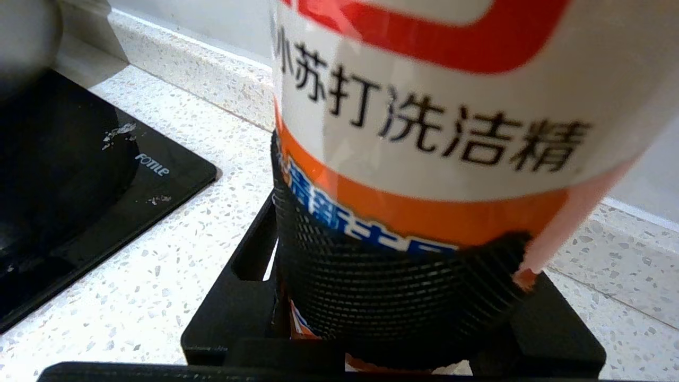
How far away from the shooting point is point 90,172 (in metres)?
0.23

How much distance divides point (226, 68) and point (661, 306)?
0.30 meters

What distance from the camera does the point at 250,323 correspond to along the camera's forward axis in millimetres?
79

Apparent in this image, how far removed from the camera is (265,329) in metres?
0.08

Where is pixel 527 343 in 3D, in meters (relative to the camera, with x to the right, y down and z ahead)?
(0.041, 0.032, 0.074)

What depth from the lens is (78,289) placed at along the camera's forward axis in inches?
6.90

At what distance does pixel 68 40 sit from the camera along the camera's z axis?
36.3 cm

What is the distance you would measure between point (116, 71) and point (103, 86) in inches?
1.14

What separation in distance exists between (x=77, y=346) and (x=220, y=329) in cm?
13.2

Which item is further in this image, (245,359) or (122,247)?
(122,247)

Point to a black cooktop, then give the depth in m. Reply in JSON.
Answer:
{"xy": [68, 201], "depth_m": 0.210}

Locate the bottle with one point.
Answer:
(424,105)

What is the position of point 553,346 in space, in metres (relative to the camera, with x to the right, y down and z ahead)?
(0.046, 0.033, 0.074)

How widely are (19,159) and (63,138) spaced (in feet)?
0.10

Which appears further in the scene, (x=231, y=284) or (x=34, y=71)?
(x=34, y=71)

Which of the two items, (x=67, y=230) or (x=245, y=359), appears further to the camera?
(x=67, y=230)

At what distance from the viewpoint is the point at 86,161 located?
0.769 ft

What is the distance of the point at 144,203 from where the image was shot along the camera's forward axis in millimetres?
210

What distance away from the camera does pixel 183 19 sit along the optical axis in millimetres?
275
